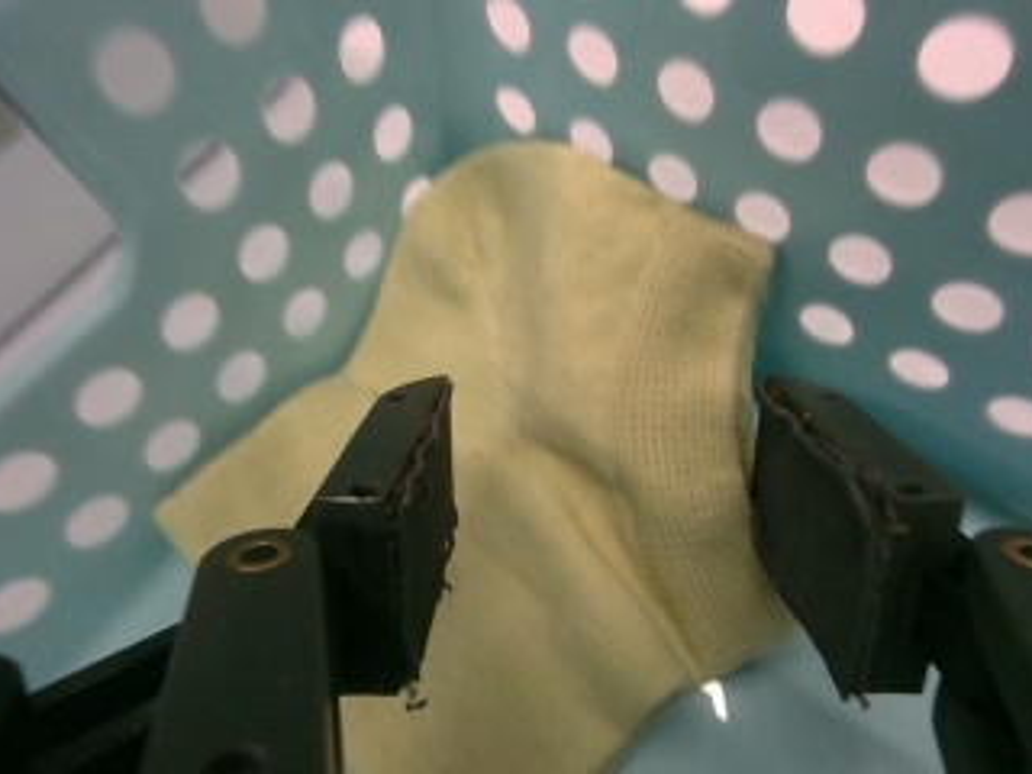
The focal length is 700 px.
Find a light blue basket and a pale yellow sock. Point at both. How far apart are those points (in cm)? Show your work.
Light blue basket: at (972, 149), depth ≈ 7.7 cm
Pale yellow sock: at (569, 291), depth ≈ 10.8 cm
Difference in the image plane ≈ 4.5 cm
Depth difference = 10.8 - 7.7 = 3.1 cm
Straight-line distance = √(difference in the image plane² + depth difference²) = √(4.5² + 3.1²) = 5.5 cm
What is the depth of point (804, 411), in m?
0.084
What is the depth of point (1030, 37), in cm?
6.7
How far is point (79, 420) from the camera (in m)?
0.095
